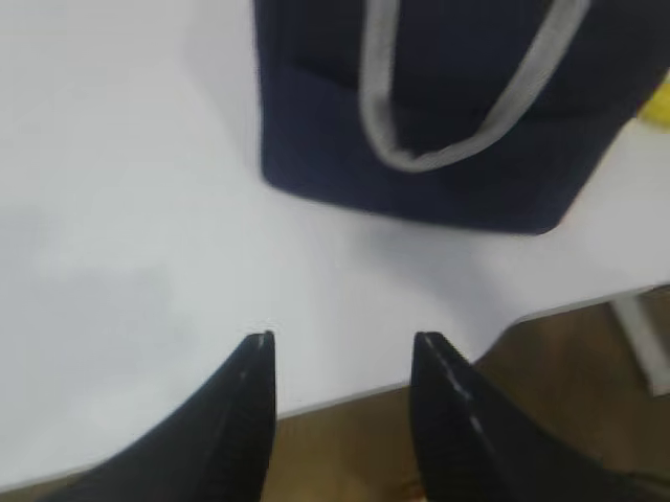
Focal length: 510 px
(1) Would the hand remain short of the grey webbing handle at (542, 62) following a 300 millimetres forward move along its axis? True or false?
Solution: False
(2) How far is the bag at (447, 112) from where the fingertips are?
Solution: The fingertips are 149 millimetres from the bag at (447, 112).
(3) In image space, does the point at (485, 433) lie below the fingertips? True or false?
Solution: True.
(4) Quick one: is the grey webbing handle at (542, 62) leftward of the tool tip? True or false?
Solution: False
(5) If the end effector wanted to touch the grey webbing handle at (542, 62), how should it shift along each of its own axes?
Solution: Measured from the fingertips in the gripper's frame, the grey webbing handle at (542, 62) lies 78 millimetres to the right, 66 millimetres up and 115 millimetres forward.
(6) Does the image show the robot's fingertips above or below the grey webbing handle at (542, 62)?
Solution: The robot's fingertips appear below the grey webbing handle at (542, 62) in the image.
